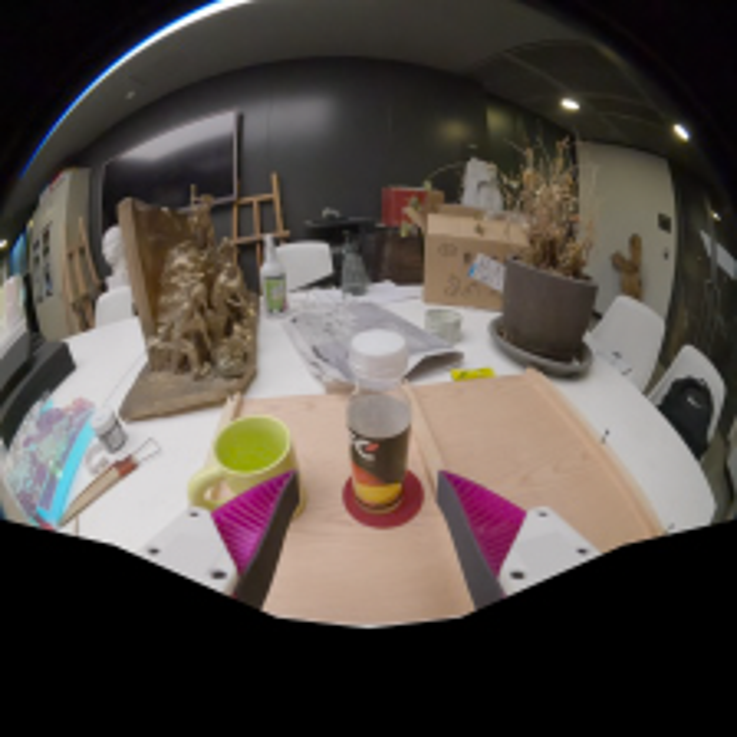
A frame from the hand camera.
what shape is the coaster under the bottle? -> round, a flat disc
For this image, determine the depth of the red coaster near [383, 518]. (Unit: centimetres) No need to be exact. Spell it out. -> twenty-seven centimetres
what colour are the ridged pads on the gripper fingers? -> They're magenta.
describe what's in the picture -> A gripper with two fingers faces a bottle on a coaster beside a mug, on a white table with wooden boards, a sculpture, a cardboard box and a potted dried plant, with easels and chairs behind.
